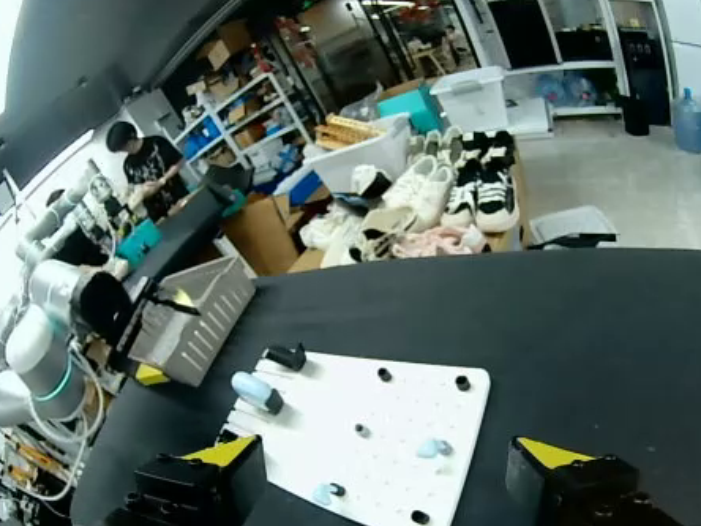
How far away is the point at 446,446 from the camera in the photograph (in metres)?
0.220

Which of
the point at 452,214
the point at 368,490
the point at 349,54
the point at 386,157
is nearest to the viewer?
the point at 368,490

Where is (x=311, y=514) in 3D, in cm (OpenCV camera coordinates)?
(-4.2, 22.3, 23.7)

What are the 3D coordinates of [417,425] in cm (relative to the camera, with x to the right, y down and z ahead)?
(5.6, 13.8, 25.5)

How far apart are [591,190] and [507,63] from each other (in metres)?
1.431

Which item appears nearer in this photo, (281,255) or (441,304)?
(441,304)

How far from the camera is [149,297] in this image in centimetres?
37.8

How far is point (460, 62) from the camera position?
16.304 ft

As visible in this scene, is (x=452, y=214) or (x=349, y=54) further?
(x=349, y=54)

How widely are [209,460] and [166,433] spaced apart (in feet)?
1.567

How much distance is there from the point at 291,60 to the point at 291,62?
2.6 cm

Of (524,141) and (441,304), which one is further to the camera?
(524,141)

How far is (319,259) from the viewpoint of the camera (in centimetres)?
108.6

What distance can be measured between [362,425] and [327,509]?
0.086m

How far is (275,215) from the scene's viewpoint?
164.0 centimetres

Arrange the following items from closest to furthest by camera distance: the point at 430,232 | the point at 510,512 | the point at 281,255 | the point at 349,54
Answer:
the point at 510,512 < the point at 430,232 < the point at 281,255 < the point at 349,54

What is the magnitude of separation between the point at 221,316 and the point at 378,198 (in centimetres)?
66.8

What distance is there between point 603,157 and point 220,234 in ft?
7.990

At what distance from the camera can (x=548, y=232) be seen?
1372 mm

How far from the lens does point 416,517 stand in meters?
0.185

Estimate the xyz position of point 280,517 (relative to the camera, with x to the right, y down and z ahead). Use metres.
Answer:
(-0.076, 0.237, 0.246)

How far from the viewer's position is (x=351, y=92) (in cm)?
367.4

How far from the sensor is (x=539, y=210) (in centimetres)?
159.3
